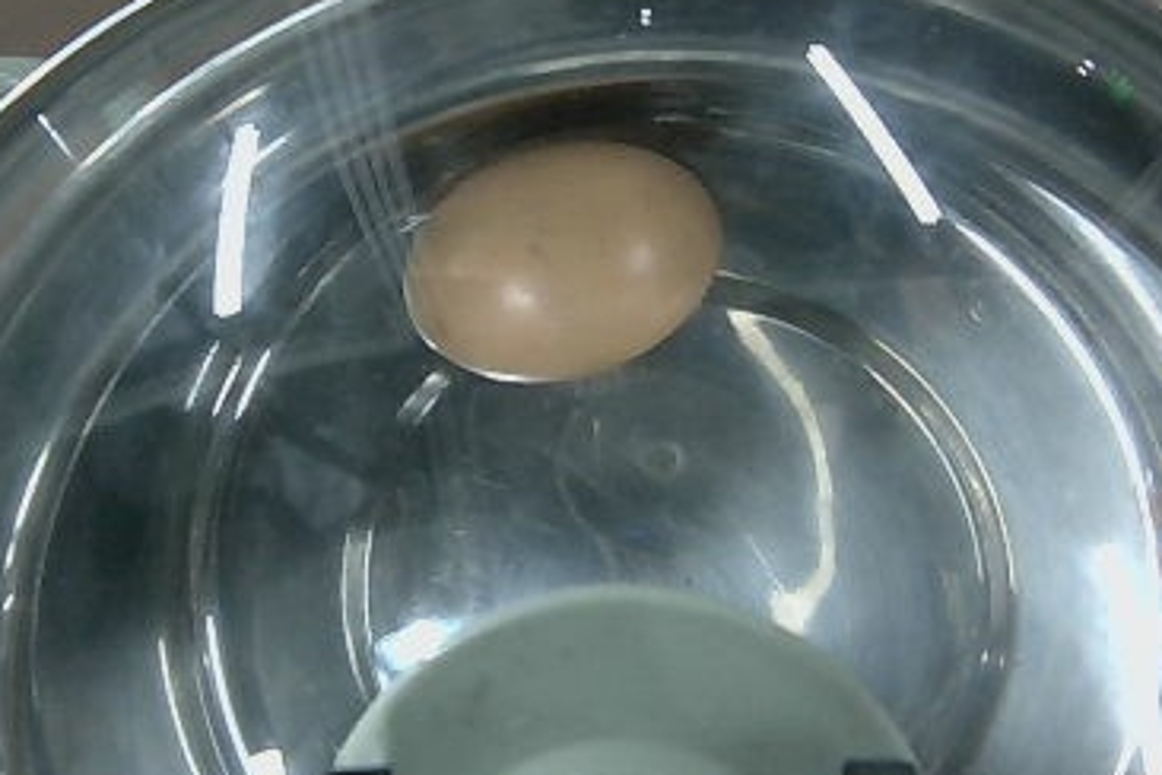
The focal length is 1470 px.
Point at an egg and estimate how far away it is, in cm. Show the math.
Location: (566, 258)
Opposite edges: (411, 260), (719, 260)
Span in pixels = 719 - 411 = 308 px
True span ≈ 5.3 cm
Depth = focal length × true span / span in pixels = 1470 × 5.3 / 308 = 25.3 cm
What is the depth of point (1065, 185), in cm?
21.3
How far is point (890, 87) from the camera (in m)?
0.21
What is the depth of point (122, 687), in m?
0.24
